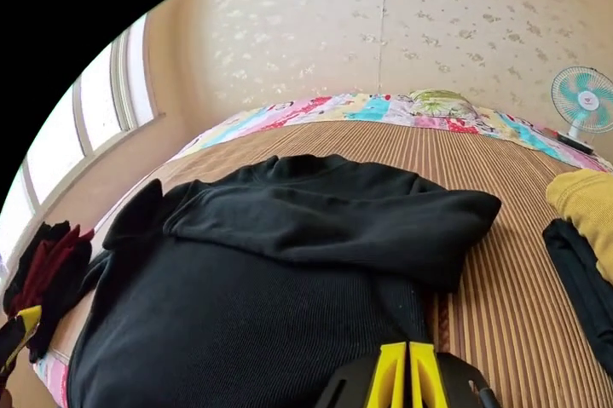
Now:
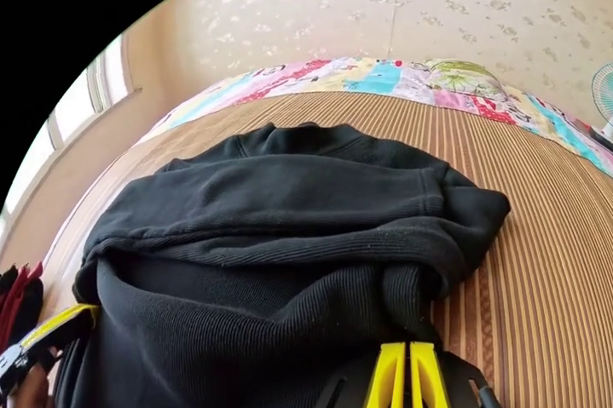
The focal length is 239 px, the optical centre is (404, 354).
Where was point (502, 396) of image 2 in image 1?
hidden
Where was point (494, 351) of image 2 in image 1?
hidden
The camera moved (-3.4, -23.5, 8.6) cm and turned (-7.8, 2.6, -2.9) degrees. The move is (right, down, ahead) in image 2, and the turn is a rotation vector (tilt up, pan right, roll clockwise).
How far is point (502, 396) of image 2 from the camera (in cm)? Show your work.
In image 1: hidden, so can't triangulate
Depth ≈ 21.2 cm
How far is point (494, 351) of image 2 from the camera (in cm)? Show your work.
In image 1: hidden, so can't triangulate
Depth ≈ 22.7 cm
